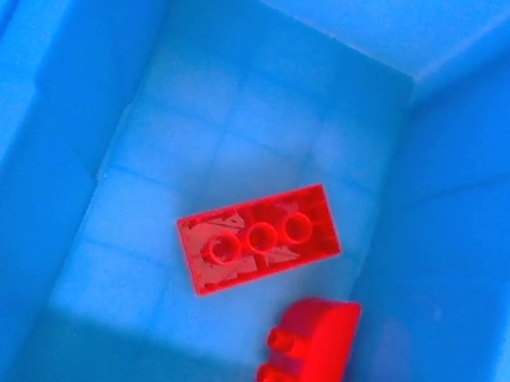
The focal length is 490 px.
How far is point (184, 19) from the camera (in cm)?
22.4
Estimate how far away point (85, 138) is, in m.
0.165
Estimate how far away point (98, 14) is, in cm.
12.9
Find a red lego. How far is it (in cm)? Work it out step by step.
Position in the image: (238, 244)
Endpoints: (187, 258), (332, 217)
Size in the image = √((332 - 187)² + (258 - 217)²) = 151 px
Actual size ≈ 6.3 cm
Depth = focal length × actual size / size in the image = 490 × 6.3 / 151 = 20.4 cm
